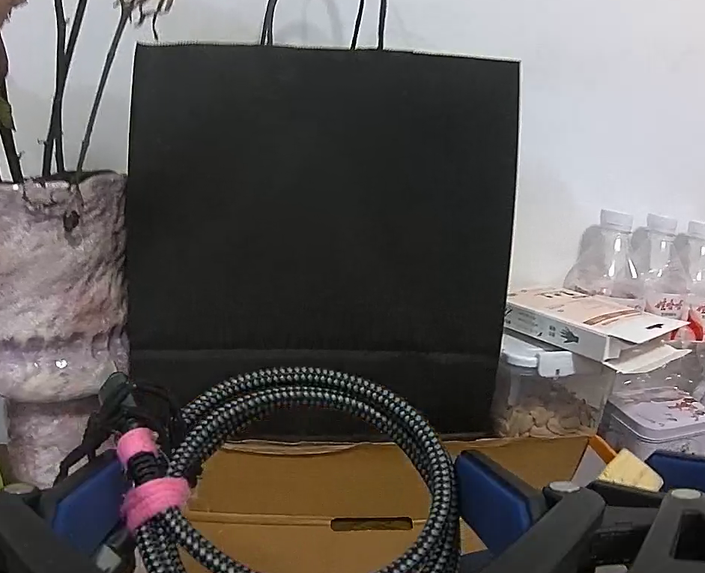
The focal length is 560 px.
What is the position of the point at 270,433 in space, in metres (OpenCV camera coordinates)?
(-0.055, 0.099, 0.365)

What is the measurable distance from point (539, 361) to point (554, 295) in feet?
0.332

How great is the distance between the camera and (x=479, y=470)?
129 millimetres

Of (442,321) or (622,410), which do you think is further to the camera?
(622,410)

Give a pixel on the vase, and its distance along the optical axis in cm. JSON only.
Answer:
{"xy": [49, 316], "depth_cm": 31.1}

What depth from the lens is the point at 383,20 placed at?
42.0 centimetres

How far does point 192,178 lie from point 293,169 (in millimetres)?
62

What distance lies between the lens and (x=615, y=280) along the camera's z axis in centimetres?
49.7

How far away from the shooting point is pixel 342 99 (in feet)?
1.091

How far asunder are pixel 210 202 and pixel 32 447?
8.62 inches

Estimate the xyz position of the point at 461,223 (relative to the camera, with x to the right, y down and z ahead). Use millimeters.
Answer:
(70, -41, 353)

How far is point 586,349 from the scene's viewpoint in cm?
37.3

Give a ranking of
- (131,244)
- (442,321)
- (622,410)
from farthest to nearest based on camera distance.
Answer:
(622,410), (442,321), (131,244)

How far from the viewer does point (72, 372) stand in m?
0.324

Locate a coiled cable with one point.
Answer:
(319,489)

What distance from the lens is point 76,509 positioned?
0.101 meters

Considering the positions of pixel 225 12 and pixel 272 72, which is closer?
pixel 272 72

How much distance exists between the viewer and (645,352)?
0.384 meters

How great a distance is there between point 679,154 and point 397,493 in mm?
439
